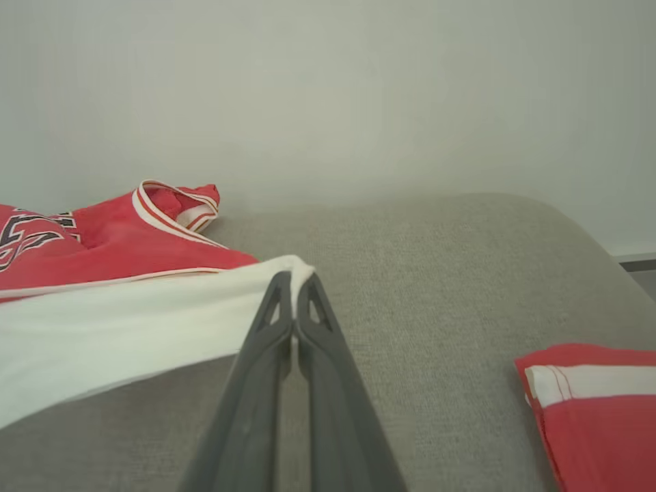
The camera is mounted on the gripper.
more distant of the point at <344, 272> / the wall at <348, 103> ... The wall at <348, 103>
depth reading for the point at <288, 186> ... 48.6 centimeters
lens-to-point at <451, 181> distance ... 50.8 centimeters
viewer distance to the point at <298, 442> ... 17.9 centimeters
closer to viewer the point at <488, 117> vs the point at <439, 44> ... The point at <439, 44>
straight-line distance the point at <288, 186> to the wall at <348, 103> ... 13.5 centimeters
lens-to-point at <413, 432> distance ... 18.6 centimeters
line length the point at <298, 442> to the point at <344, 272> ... 14.0 centimeters
